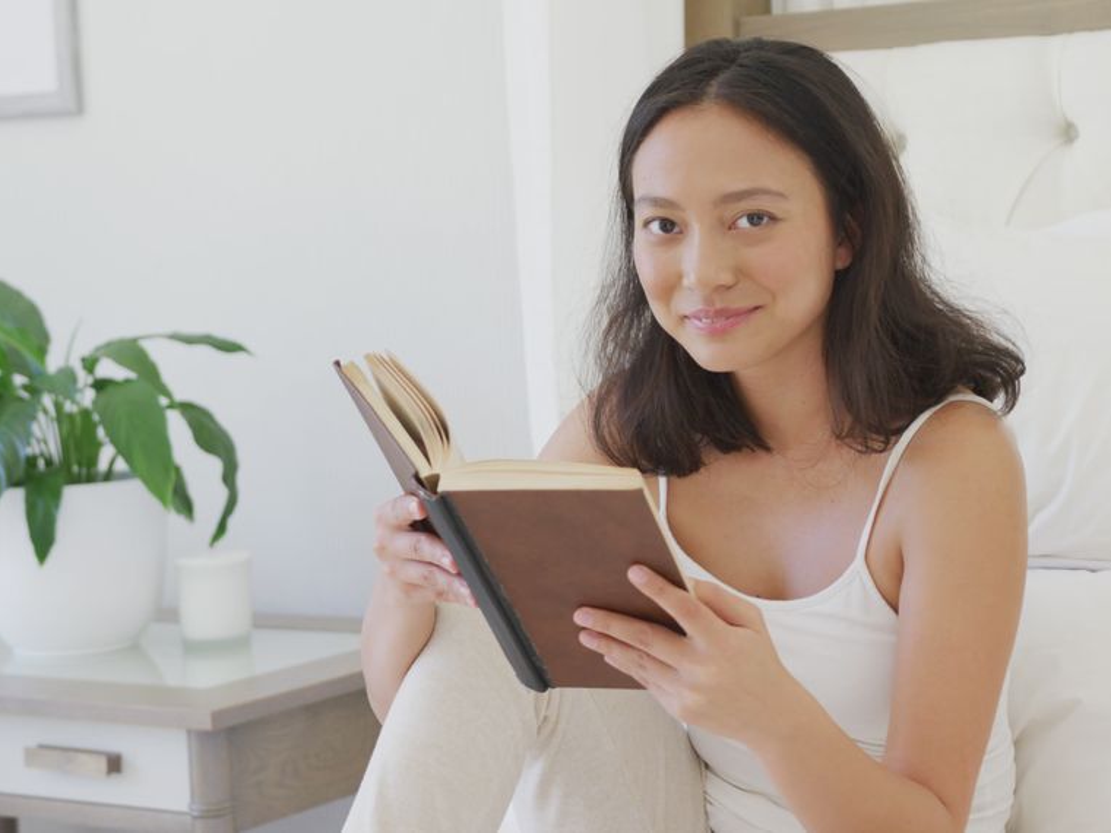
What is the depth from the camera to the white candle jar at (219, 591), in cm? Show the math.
Opposite edges: (214, 551), (214, 644)
Real size across the line of sight: about 11.1 cm
Size in the image = 644 - 551 = 93 px
Focal length: about 1660 px
Depth = focal length * real size / size in the image = 1660 * 11.1 / 93 = 198.1 cm
